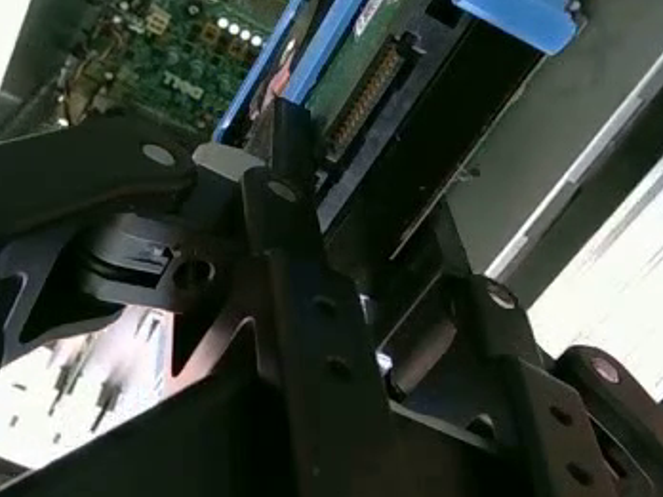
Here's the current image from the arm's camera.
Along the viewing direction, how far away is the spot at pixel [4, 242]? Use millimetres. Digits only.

81

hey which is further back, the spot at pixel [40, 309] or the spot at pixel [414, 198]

spot at pixel [414, 198]

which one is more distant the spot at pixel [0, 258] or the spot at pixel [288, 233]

spot at pixel [288, 233]

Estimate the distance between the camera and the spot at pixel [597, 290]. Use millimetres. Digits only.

571

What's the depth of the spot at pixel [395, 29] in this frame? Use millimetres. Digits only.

131

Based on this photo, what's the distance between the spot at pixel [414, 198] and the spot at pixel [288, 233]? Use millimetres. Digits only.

38

